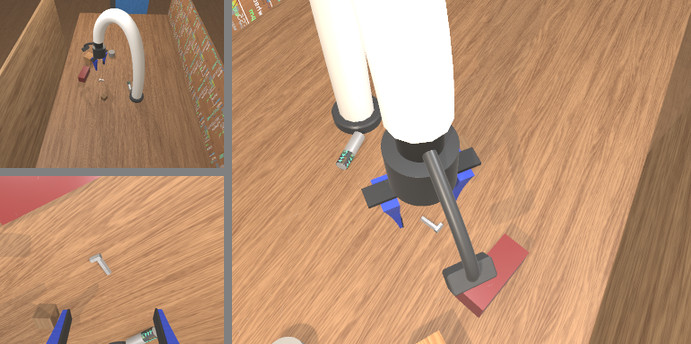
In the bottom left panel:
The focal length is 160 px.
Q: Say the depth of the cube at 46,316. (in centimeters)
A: About 26.2 centimeters.
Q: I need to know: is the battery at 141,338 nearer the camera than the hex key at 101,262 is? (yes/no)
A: No.
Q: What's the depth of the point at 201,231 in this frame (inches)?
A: About 7.5 inches.
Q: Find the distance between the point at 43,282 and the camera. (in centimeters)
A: About 25.3 centimeters.
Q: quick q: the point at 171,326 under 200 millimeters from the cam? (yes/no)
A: No.
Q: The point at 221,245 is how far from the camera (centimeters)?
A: About 20.0 centimeters.
